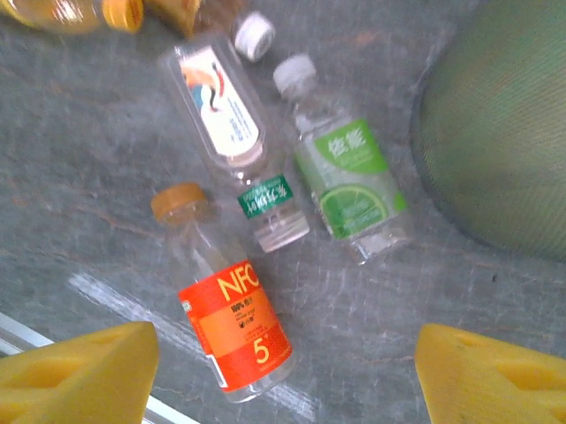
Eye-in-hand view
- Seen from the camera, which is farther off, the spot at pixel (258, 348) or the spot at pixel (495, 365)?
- The spot at pixel (258, 348).
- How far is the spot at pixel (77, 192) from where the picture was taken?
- Roughly 291 millimetres.
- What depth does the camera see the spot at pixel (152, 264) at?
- Roughly 290 millimetres.
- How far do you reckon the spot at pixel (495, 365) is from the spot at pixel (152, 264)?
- Roughly 270 millimetres.
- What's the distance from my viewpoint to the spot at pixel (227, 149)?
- Roughly 240 millimetres.
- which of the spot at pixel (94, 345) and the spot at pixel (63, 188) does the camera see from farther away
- The spot at pixel (63, 188).
